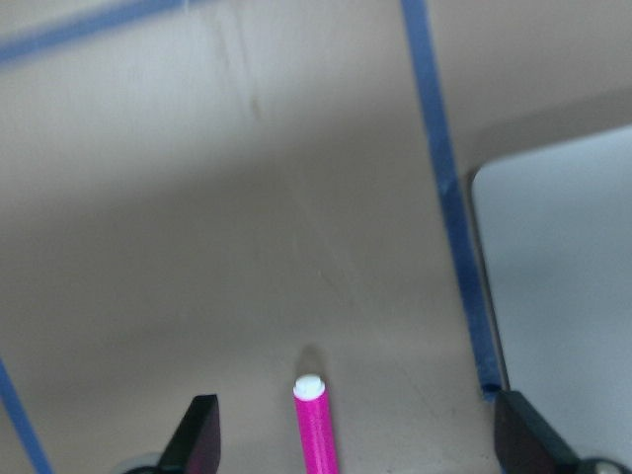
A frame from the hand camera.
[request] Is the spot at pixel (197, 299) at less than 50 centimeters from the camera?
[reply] yes
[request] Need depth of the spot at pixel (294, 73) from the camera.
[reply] 21.0 centimeters
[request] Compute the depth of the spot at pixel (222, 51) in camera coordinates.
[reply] 21.0 centimeters
